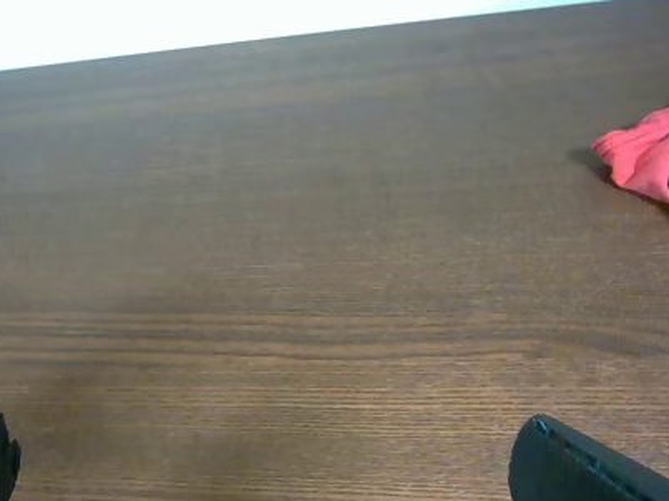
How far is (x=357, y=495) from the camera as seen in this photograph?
0.750 ft

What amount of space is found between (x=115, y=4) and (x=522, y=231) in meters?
0.476

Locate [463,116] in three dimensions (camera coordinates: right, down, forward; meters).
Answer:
(0.099, -0.104, 0.433)

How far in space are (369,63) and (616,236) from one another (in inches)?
11.02

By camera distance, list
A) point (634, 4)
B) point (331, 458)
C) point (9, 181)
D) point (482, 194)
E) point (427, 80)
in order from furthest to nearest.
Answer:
1. point (634, 4)
2. point (427, 80)
3. point (9, 181)
4. point (482, 194)
5. point (331, 458)

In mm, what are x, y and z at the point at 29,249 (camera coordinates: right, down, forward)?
(-214, 0, 353)

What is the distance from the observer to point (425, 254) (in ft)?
1.077

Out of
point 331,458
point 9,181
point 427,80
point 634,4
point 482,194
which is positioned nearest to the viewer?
point 331,458

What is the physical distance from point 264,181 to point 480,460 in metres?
0.236

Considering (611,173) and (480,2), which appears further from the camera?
(480,2)

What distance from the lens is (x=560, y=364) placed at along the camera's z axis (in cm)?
27.1

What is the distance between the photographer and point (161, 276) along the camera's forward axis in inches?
12.91

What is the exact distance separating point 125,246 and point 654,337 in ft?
1.000

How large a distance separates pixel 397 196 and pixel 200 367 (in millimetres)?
174

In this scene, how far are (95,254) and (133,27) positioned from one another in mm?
337

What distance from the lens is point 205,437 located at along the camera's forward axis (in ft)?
0.817

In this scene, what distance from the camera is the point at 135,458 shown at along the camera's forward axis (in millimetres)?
242

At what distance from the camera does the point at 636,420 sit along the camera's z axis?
0.249m

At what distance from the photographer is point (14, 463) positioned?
0.092 m

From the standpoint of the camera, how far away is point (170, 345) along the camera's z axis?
28.8cm

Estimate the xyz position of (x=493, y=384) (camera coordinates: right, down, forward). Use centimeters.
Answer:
(7.3, 6.2, 26.4)

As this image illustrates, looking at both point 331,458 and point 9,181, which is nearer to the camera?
point 331,458

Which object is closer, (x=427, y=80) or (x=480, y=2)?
(x=427, y=80)
